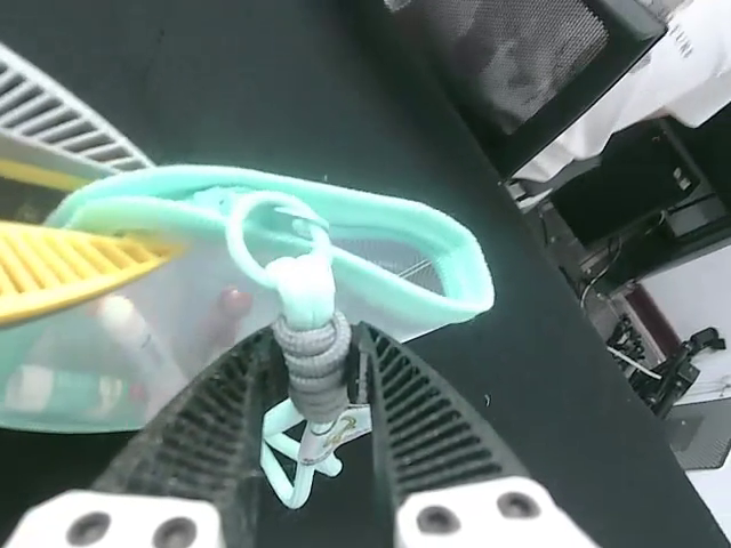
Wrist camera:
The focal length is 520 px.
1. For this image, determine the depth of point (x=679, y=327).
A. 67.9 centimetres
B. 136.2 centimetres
B
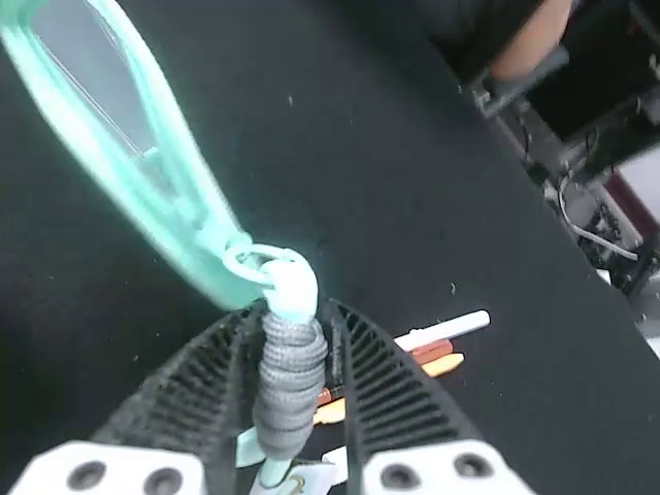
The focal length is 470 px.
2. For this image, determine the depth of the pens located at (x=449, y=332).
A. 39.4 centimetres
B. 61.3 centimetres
A
